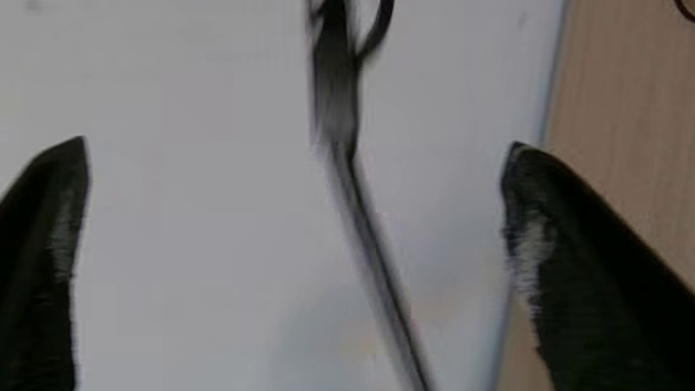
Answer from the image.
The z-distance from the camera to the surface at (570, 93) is 52 cm.
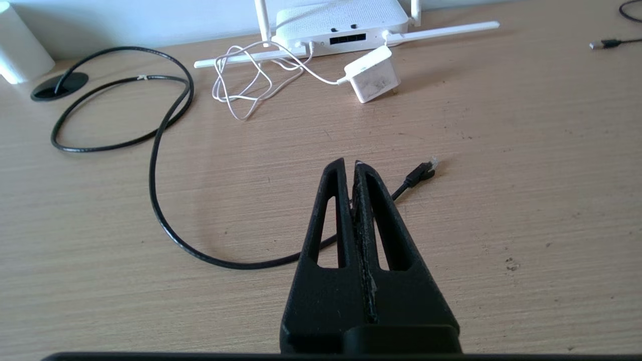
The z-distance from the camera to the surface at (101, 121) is 48 cm.
